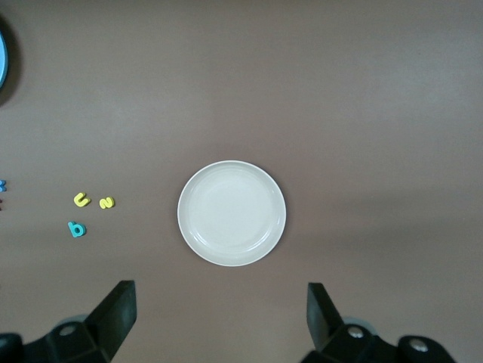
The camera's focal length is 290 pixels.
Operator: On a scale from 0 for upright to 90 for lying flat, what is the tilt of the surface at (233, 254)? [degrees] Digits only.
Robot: 70
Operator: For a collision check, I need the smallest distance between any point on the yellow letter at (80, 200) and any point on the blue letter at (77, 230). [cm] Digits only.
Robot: 3.3
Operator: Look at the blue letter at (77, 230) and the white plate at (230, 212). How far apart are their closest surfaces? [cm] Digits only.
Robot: 18.9
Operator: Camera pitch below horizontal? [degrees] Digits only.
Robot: 83
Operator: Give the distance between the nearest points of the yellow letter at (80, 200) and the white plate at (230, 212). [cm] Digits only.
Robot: 17.7
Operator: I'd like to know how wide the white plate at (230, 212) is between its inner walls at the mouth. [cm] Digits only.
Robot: 18.6
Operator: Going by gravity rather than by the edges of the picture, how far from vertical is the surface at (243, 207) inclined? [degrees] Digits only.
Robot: 90
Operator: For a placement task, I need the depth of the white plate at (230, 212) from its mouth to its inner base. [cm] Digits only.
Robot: 1.8
